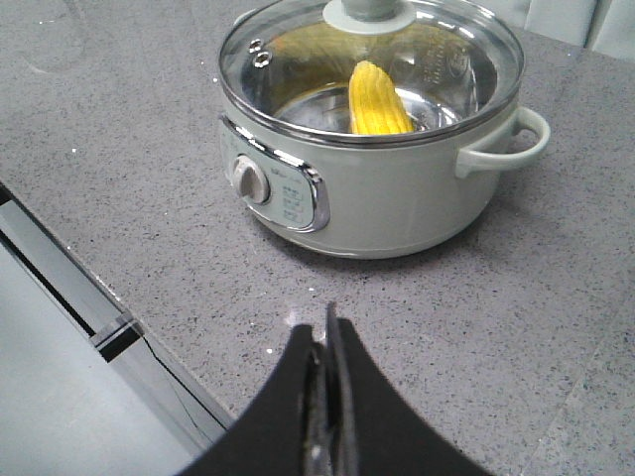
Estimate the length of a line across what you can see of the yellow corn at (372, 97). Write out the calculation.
Real size ≈ 4.3 cm
Edges: (350, 99), (398, 95)
Apparent size = √((398 − 350)² + (99 − 95)²) = 48 px
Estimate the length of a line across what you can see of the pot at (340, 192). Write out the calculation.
Real size ≈ 23.6 cm
Edges: (220, 129), (549, 129)
Apparent size = 549 − 220 = 329 px
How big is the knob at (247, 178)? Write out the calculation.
Real size ≈ 3.8 cm
Edges: (237, 157), (260, 203)
Apparent size = √((260 − 237)² + (203 − 157)²) = 51 px
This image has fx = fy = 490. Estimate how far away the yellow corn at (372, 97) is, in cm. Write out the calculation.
Distance = focal length × real size ÷ apparent size = 490 × 4.3 ÷ 48 = 43.9 cm
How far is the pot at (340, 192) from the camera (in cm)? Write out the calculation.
Distance = focal length × real size ÷ apparent size = 490 × 23.6 ÷ 329 = 35.1 cm
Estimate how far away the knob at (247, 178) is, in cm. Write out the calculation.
Distance = focal length × real size ÷ apparent size = 490 × 3.8 ÷ 51 = 36.5 cm
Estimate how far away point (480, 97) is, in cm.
39.3
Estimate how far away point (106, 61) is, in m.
0.676
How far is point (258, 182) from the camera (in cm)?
36.3
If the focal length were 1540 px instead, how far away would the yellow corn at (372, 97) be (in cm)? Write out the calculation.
Distance = focal length × real size ÷ apparent size = 1540 × 4.3 ÷ 48 = 138.0 cm
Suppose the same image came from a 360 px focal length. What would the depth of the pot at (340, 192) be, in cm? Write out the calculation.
Distance = focal length × real size ÷ apparent size = 360 × 23.6 ÷ 329 = 25.8 cm
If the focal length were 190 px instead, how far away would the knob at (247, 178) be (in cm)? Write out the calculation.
Distance = focal length × real size ÷ apparent size = 190 × 3.8 ÷ 51 = 14.2 cm
